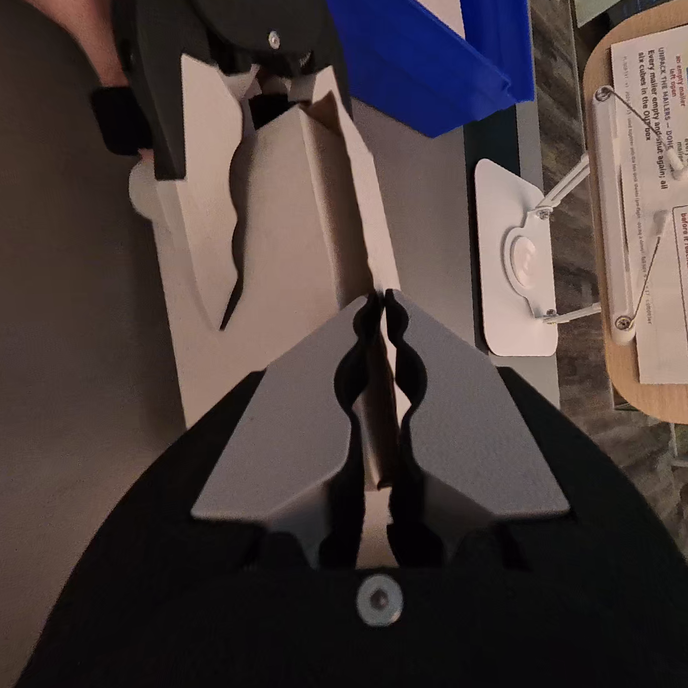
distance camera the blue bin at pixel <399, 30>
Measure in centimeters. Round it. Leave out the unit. 24
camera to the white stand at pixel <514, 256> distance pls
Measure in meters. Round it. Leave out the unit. 0.43
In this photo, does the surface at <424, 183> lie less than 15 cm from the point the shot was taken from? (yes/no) No.
